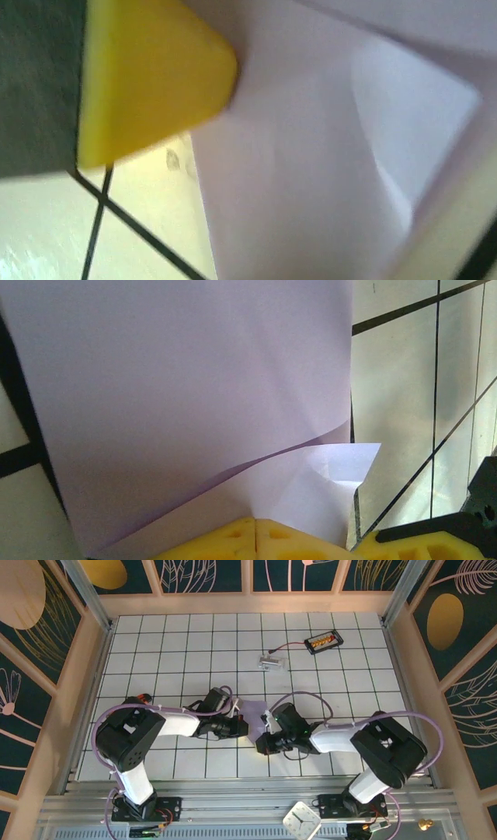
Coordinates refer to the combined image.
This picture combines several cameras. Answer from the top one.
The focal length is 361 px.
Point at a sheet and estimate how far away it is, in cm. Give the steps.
Pixel: (293, 194)
Edge pixels: (194, 151), (485, 151)
Span in pixels = 485 - 194 = 291 px
Physical span ~ 6.3 cm
Depth = focal length * physical span / span in pixels = 361 * 6.3 / 291 = 7.8 cm
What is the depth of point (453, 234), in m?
0.062
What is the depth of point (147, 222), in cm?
11.3
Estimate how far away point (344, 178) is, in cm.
7.3
